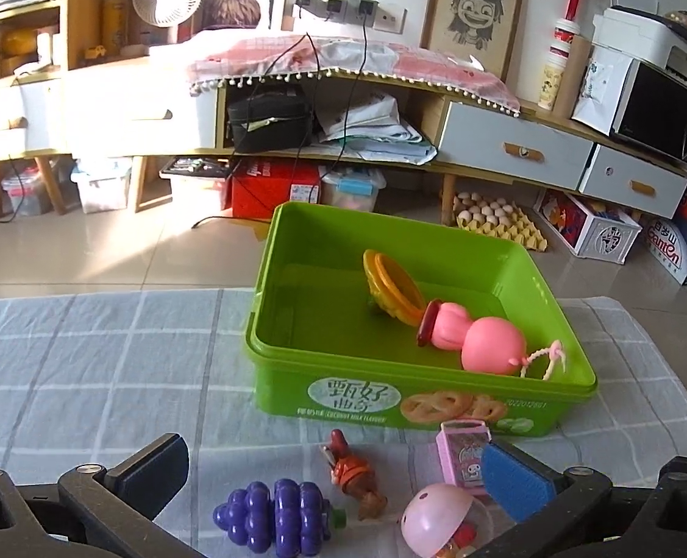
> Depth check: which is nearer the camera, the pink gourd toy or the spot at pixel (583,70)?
The pink gourd toy.
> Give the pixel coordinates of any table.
(35,365)
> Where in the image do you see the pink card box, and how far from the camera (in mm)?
(461,451), 285 mm
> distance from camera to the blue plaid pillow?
Blue plaid pillow not visible.
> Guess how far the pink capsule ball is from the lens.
About 217 mm.
